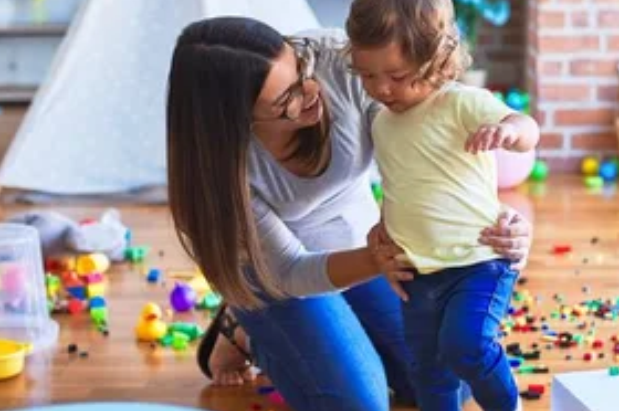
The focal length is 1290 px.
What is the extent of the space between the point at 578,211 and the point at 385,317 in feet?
5.48

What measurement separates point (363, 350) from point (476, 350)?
38 cm

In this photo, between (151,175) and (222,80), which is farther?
(151,175)

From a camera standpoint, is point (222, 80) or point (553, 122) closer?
point (222, 80)

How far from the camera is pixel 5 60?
6803 mm

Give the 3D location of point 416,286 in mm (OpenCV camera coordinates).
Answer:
(159, 120, 1905)

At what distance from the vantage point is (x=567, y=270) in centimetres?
315

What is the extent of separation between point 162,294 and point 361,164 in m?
1.11

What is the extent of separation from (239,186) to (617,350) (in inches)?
40.8

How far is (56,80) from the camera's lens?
163 inches

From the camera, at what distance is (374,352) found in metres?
2.20

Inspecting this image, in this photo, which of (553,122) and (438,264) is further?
(553,122)

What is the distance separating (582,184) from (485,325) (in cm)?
253

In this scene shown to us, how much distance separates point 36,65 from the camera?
267 inches

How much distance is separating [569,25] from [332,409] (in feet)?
8.54

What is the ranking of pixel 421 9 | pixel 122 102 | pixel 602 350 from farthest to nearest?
pixel 122 102, pixel 602 350, pixel 421 9

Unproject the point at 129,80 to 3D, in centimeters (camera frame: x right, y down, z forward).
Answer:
(-57, -40, 416)

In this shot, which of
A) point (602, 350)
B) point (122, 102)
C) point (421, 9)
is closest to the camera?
point (421, 9)

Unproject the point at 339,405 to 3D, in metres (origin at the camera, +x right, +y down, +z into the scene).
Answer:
(0.05, 0.33, 2.10)

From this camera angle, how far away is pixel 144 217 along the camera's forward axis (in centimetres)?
392

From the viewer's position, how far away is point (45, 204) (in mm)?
4119

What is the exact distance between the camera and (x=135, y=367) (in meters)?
2.59

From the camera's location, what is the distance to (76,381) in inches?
99.5
